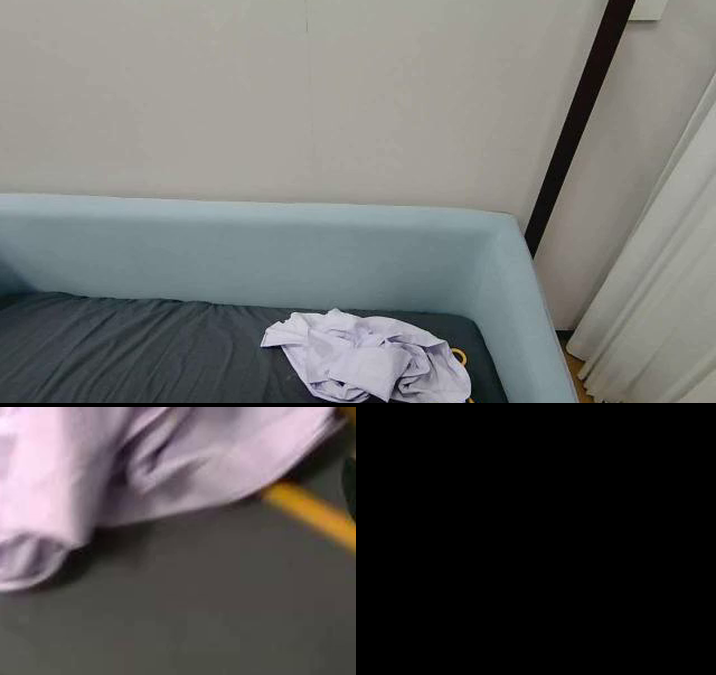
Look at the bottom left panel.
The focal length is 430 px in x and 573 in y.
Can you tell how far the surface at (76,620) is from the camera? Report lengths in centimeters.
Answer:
43.0 cm
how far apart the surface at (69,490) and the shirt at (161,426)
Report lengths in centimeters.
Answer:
9.6 cm
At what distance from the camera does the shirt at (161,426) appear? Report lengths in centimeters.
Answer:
38.3 cm
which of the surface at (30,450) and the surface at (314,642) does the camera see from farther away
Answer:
The surface at (30,450)
